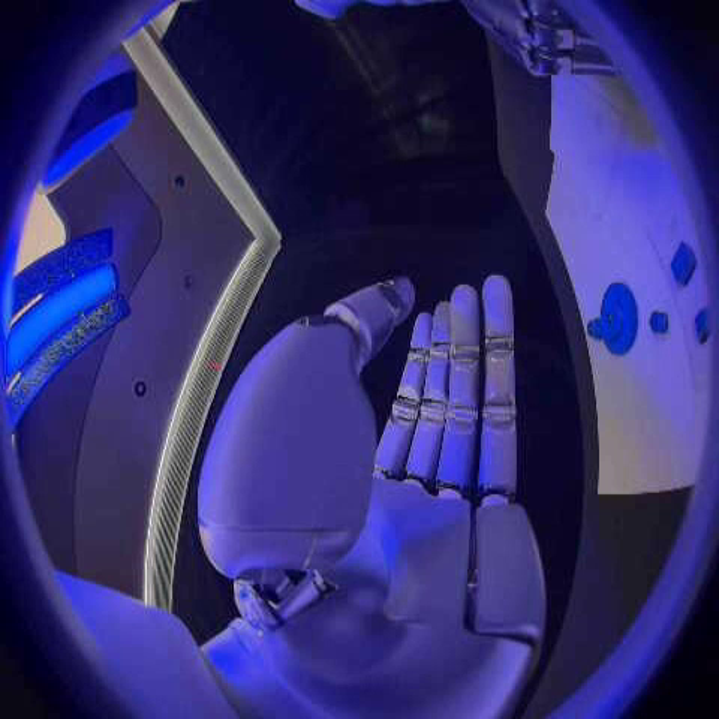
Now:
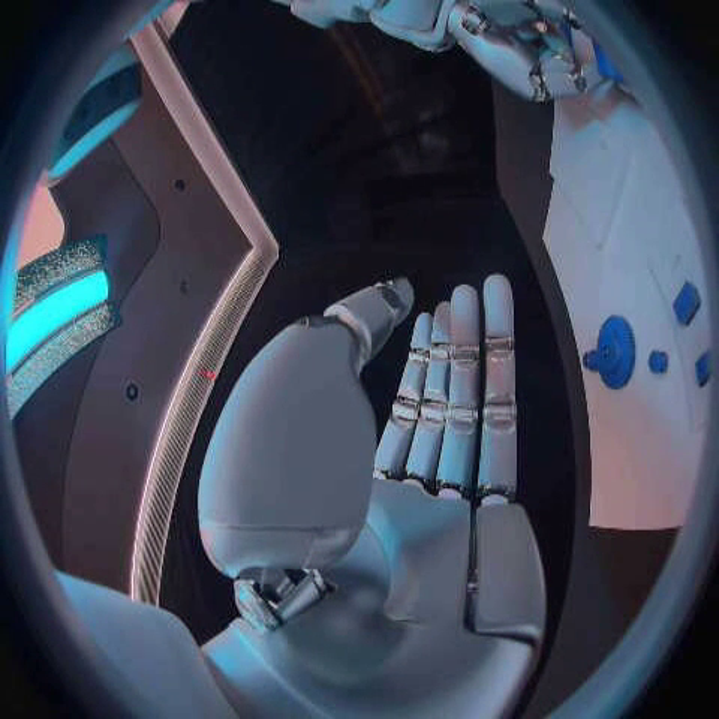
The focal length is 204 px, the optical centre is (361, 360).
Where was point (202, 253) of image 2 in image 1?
[205, 248]
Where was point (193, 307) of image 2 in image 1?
[198, 302]
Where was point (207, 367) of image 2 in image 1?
[214, 359]
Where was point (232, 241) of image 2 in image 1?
[234, 234]
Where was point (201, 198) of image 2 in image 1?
[201, 193]
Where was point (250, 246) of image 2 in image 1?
[252, 237]
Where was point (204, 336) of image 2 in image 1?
[209, 329]
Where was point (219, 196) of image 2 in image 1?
[219, 191]
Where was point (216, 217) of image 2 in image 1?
[217, 212]
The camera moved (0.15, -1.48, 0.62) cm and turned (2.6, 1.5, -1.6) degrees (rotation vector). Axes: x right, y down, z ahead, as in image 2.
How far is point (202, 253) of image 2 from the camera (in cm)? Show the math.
In image 1: (205, 248)
Lens distortion: too large to triangulate
Depth by eye ~ 112.2 cm
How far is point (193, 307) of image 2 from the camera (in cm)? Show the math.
In image 1: (198, 302)
Lens distortion: too large to triangulate
Depth by eye ~ 109.0 cm
